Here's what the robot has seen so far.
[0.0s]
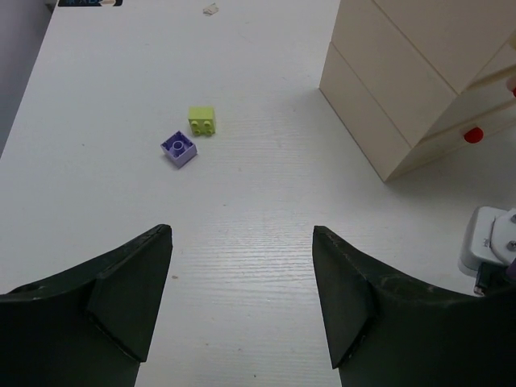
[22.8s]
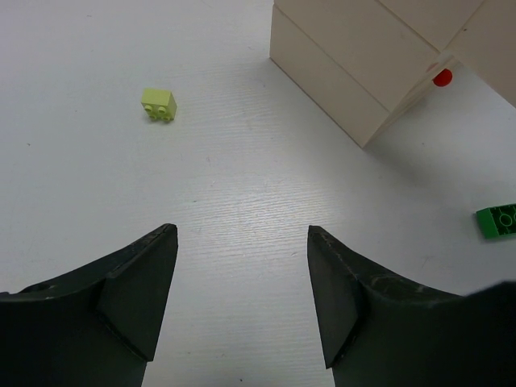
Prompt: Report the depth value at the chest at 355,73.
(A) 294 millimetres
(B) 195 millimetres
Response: A

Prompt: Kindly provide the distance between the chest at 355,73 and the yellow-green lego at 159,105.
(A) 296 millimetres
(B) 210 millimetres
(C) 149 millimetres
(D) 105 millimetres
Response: B

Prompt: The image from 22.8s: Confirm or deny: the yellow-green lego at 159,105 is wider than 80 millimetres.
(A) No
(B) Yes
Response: A

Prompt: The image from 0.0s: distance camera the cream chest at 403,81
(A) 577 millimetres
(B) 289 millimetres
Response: B

